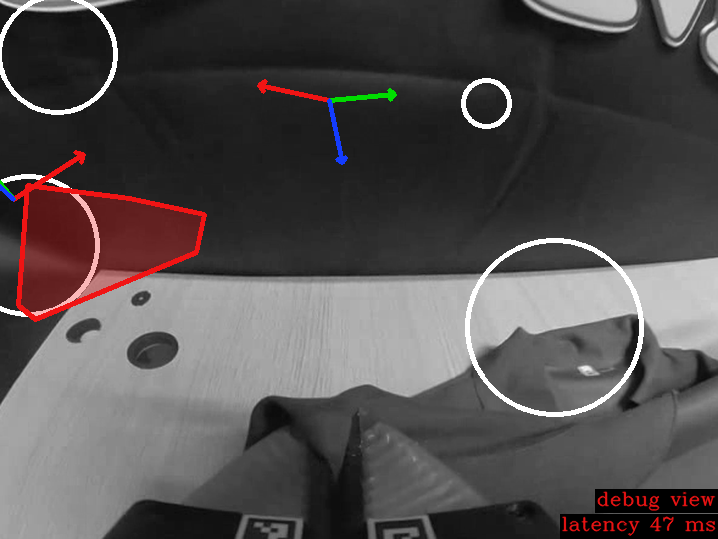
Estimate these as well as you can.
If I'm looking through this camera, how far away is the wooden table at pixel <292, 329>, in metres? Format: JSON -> {"answer_m": 0.378}
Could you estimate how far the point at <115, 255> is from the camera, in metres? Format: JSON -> {"answer_m": 0.388}
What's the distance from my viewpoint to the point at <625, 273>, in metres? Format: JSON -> {"answer_m": 0.450}
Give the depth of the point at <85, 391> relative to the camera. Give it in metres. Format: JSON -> {"answer_m": 0.284}
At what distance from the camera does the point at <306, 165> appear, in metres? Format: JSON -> {"answer_m": 0.301}
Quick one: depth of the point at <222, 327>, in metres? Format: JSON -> {"answer_m": 0.374}
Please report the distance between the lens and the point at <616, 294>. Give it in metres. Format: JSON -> {"answer_m": 0.418}
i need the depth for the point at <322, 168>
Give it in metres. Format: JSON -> {"answer_m": 0.306}
